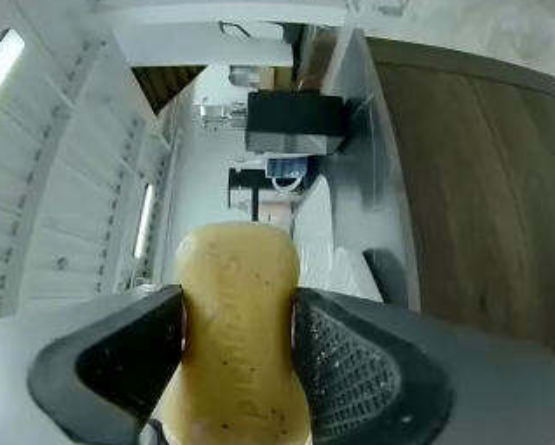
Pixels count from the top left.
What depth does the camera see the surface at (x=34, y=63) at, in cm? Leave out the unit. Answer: 141.7
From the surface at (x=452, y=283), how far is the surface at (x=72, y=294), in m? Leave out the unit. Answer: 3.510
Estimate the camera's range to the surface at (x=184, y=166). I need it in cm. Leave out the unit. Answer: 443.7
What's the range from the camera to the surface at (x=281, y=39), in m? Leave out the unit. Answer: 2.766
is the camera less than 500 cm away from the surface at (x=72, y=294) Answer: Yes.
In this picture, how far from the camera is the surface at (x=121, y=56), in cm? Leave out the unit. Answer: 249.1
